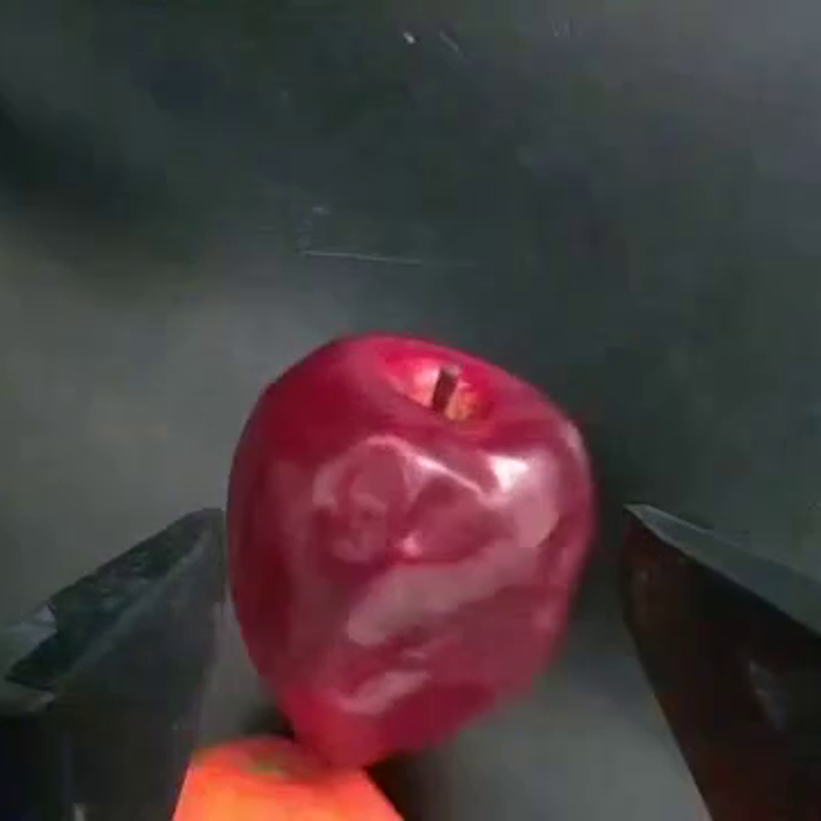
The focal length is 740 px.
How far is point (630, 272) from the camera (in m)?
0.196
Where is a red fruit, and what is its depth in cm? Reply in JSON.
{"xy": [411, 489], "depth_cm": 12.9}
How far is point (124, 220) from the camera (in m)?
0.227
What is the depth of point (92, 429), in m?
0.225
